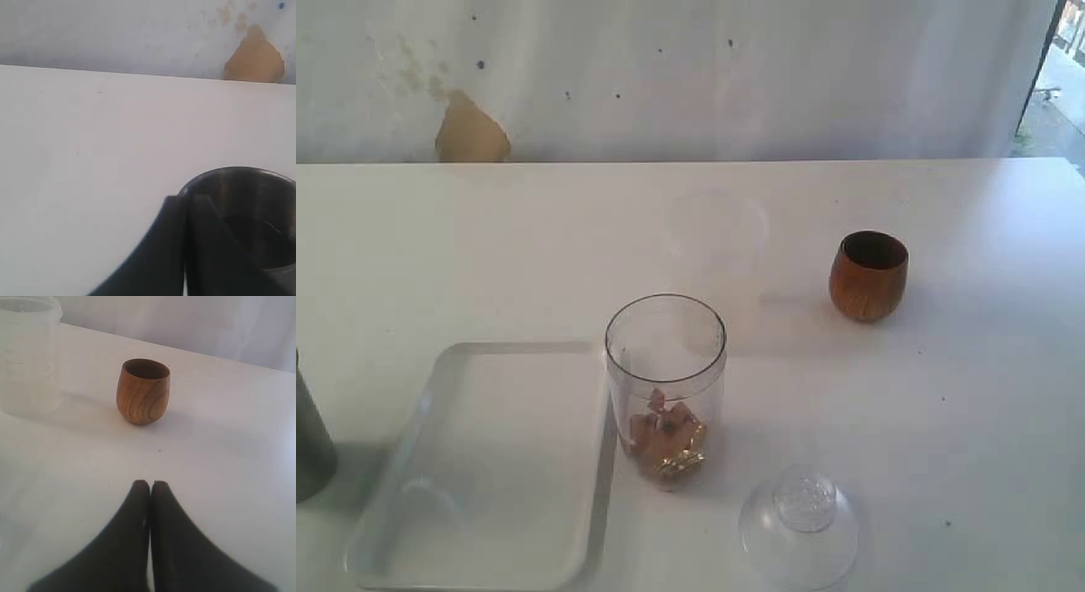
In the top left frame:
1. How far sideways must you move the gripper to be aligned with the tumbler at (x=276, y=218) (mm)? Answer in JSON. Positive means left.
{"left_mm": -64}
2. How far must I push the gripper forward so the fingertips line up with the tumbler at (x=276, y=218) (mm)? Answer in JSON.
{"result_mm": 123}
